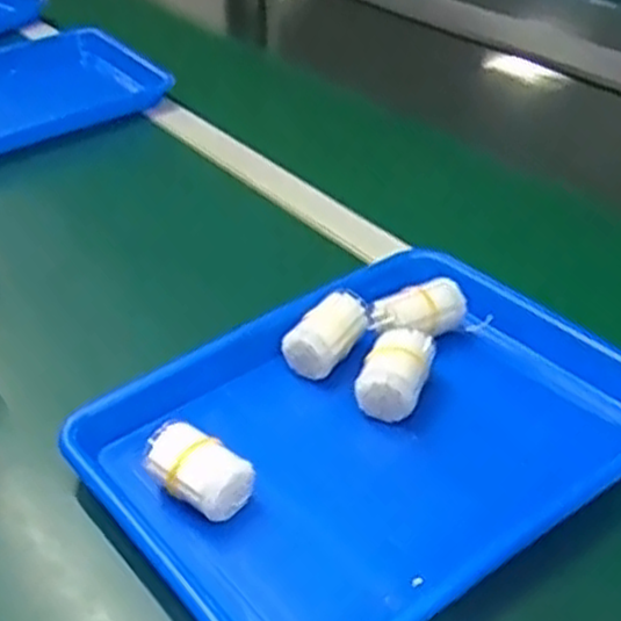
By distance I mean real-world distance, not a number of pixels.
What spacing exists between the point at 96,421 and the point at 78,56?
786 millimetres

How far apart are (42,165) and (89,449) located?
488 millimetres

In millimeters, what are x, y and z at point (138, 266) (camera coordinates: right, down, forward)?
(-227, -58, 1132)

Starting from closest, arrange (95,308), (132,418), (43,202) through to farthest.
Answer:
(132,418) < (43,202) < (95,308)

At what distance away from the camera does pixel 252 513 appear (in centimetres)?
51.8

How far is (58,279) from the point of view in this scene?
104.0 centimetres

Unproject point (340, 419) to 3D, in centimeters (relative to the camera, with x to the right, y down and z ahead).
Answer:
(2.0, 7.4, 58.6)

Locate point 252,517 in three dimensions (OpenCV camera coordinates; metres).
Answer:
(-0.035, 0.125, 0.517)

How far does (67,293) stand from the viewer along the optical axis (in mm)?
1061

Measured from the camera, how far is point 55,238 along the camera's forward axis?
100.3cm

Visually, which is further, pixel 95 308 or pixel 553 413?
pixel 95 308

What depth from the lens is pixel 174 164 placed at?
3.556 ft

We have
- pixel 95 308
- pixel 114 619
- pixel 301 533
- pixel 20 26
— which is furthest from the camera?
pixel 20 26

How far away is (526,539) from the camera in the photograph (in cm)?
46.5

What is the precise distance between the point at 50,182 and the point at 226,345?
1.474ft

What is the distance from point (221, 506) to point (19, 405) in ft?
2.09

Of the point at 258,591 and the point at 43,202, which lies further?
the point at 43,202

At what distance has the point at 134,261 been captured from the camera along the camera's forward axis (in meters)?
1.12

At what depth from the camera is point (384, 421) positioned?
0.57m

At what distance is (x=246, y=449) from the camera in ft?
1.82

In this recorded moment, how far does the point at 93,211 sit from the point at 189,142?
0.496ft

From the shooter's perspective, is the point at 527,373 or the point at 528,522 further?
the point at 527,373

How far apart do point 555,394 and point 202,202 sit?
68.0cm
